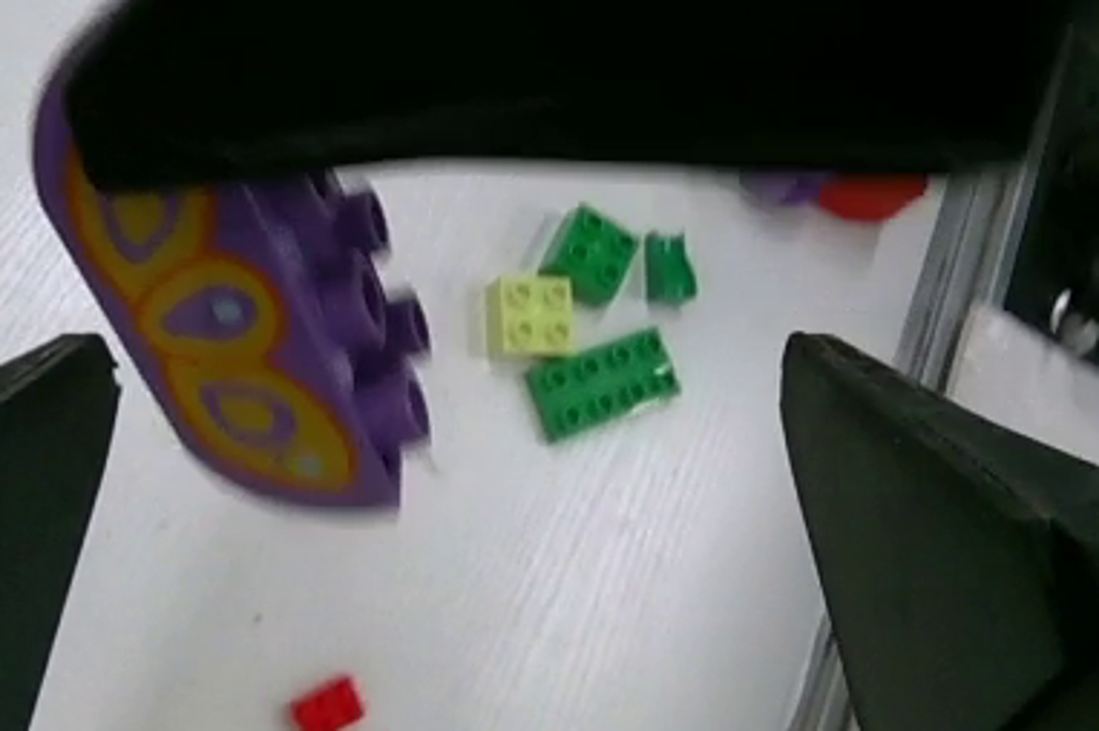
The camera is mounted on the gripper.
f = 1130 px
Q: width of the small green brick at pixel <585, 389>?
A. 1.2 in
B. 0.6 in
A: A
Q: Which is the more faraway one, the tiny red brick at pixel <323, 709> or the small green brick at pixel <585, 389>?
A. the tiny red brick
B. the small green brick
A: B
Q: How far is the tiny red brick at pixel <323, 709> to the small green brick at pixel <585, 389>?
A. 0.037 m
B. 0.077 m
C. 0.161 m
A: C
